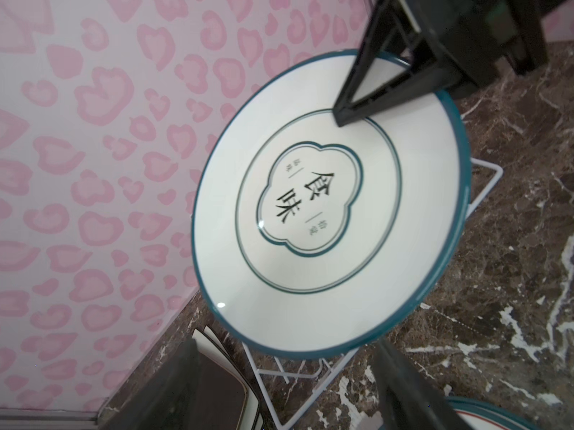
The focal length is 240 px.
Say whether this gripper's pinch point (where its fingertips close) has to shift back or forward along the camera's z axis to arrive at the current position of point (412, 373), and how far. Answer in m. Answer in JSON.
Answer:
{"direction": "back", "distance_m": 0.022}

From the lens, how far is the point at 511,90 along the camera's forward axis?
1.337ft

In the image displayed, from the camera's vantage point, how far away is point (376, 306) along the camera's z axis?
11.9cm

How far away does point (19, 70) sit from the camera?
354mm

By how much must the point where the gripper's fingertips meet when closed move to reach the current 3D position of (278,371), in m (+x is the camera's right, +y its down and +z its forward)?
(-0.012, 0.179, 0.284)

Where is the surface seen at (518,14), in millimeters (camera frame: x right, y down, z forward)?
(92, -74, 96)

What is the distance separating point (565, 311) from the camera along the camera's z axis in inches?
9.85

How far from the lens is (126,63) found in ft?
1.360

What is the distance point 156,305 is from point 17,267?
0.848 ft

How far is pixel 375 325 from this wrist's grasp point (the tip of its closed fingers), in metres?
0.048

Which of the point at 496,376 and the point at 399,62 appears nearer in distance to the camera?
the point at 399,62

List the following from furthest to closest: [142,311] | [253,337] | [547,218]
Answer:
[142,311], [547,218], [253,337]

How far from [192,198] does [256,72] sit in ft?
0.985

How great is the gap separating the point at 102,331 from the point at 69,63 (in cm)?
50.4

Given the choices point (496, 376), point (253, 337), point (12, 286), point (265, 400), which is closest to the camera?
point (253, 337)

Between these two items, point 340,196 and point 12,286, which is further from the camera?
point 12,286

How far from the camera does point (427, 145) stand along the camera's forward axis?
0.130 meters

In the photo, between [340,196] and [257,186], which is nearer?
[340,196]

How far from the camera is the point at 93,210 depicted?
459mm

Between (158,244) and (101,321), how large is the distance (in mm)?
201

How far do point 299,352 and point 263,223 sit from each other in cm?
9.0

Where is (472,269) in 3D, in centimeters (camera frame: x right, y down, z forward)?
(23.7, 6.5, 31.1)

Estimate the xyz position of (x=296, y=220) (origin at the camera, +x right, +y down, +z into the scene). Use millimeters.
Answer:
(6, 4, 174)

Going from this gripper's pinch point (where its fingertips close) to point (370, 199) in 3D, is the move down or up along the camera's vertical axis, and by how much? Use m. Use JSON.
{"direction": "up", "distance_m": 0.060}

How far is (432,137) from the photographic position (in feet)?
0.422

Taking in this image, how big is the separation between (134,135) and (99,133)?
2.11 inches

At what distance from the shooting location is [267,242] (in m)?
0.180
